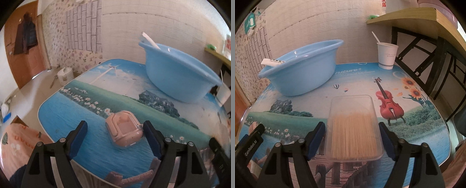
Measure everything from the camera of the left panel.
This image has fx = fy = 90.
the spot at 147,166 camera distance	82 mm
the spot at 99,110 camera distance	150 mm
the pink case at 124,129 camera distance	101 mm
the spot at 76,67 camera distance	1181 mm
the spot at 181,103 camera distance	166 mm
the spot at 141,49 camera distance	614 mm
